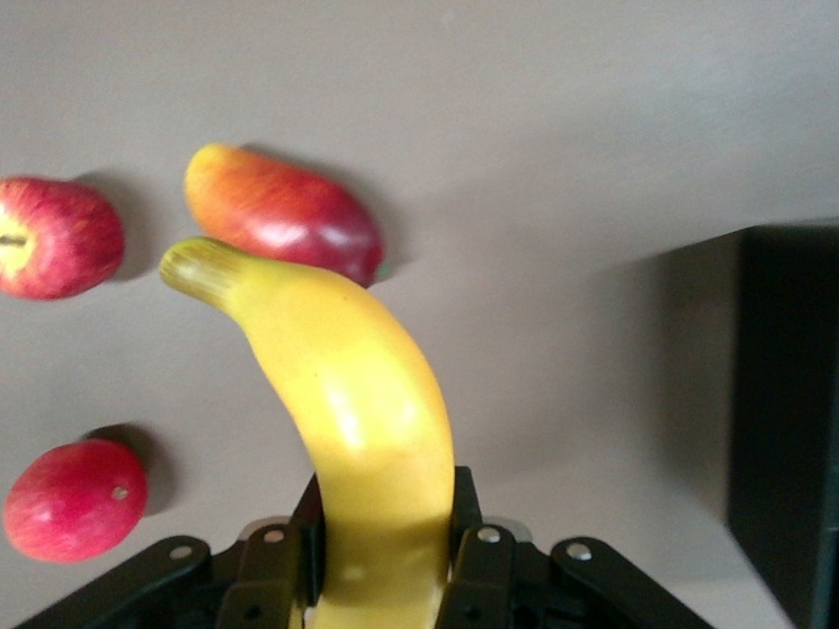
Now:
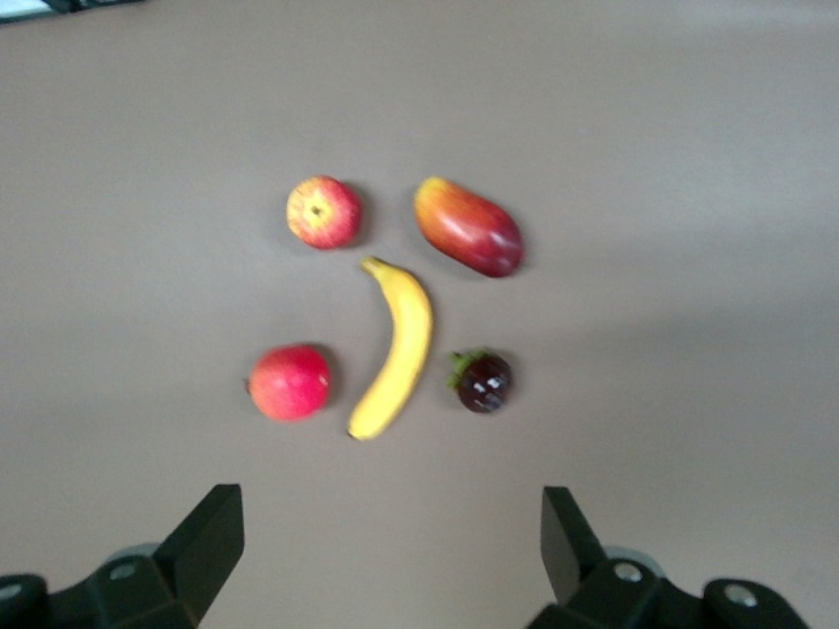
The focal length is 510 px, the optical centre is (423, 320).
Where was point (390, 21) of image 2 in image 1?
out of view
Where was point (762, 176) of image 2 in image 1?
[766, 41]
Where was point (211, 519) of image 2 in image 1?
on the gripper
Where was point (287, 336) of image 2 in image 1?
[78, 421]
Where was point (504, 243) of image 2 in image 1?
[341, 238]
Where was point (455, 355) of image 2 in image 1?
hidden
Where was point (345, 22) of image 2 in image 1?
out of view
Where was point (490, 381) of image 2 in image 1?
hidden
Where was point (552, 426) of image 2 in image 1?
[491, 483]
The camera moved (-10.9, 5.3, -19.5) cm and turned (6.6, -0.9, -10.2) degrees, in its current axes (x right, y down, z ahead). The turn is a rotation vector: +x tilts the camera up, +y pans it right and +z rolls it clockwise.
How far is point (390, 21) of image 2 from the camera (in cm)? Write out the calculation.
In image 1: out of view, so can't triangulate
Depth ~ 50.5 cm
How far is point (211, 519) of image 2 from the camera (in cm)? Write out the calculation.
In image 1: it moves with the camera, so can't triangulate
Depth ~ 12.8 cm
